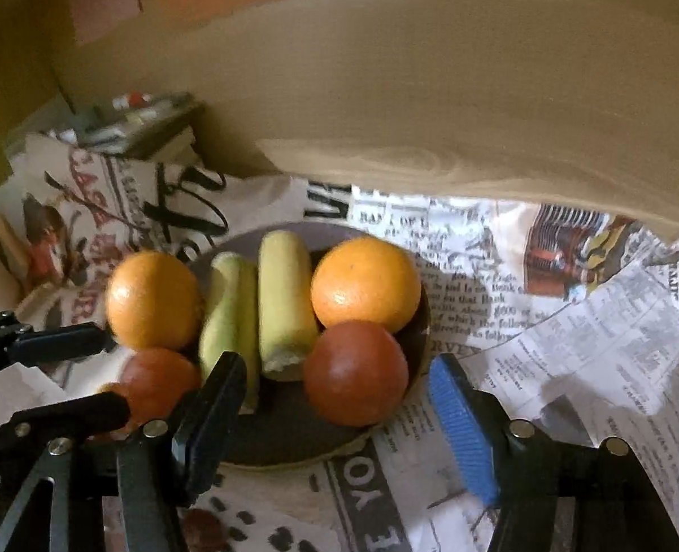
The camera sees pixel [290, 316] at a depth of 19.4 cm.
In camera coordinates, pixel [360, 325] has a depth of 15.7 cm.
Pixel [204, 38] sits 25.5 cm from the camera.
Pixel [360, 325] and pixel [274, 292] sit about 7.2 cm from each other.
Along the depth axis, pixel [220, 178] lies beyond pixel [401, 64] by 6.5 cm.
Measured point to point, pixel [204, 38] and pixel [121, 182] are 15.6 cm apart.
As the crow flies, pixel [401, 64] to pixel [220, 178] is 18.1 cm.
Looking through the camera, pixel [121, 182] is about 25.9 cm away.
